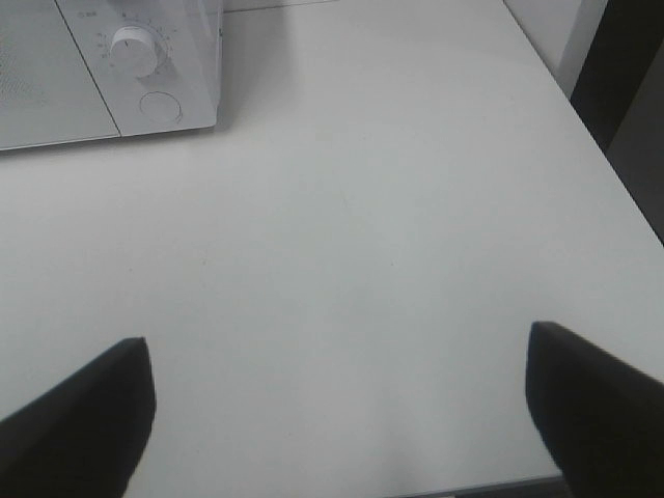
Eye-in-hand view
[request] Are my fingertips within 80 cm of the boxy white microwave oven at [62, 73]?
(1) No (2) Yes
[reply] (2) Yes
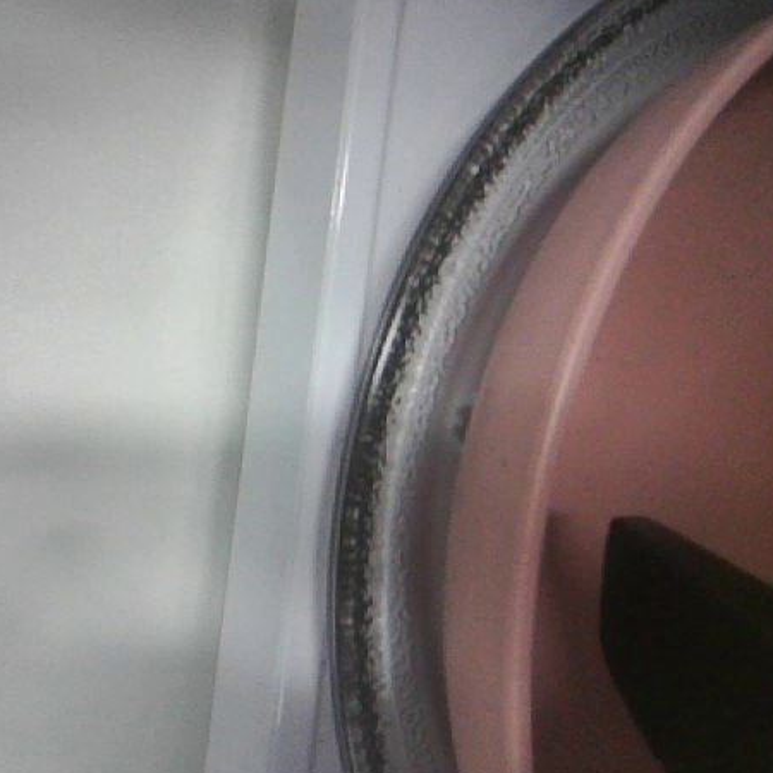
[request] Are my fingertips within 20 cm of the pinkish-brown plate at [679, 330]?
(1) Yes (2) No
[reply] (1) Yes
